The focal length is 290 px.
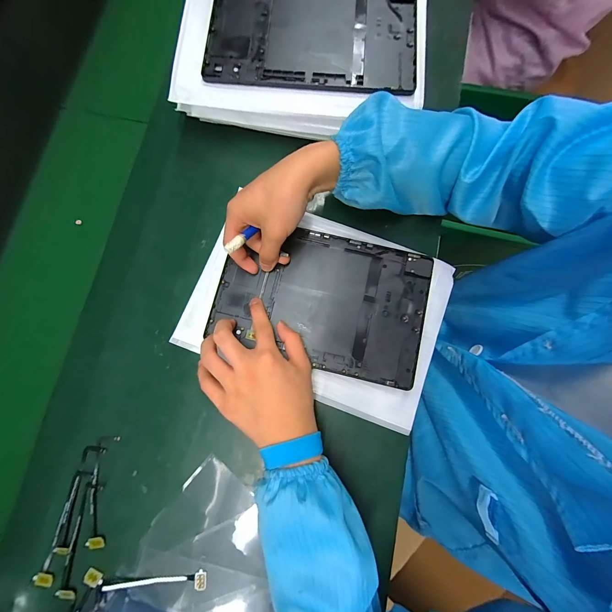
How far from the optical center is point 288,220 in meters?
0.275

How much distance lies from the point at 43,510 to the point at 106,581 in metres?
0.096

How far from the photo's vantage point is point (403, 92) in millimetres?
317

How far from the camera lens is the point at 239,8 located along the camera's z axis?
13.36 inches

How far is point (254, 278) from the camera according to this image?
34.1 cm

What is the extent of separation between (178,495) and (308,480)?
15.6cm

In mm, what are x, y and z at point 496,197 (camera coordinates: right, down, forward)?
(208, -119, 317)

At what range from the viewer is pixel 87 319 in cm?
32.4

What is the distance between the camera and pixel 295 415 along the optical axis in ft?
0.868

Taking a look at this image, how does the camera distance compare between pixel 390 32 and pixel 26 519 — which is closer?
pixel 26 519

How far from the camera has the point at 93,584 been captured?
0.283 m

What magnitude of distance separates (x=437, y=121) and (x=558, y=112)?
9.2 centimetres

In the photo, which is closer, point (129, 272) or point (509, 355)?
point (509, 355)

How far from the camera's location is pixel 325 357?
0.325 metres

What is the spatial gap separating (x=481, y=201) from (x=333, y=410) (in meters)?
0.280

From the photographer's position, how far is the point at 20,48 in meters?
0.479

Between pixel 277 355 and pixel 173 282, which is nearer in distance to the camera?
pixel 277 355

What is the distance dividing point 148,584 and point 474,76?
0.975 meters

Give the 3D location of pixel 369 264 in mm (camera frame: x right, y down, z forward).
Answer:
(76, -50, 343)

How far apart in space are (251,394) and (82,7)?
710mm

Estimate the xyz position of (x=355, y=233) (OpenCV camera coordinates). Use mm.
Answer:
(59, -86, 347)
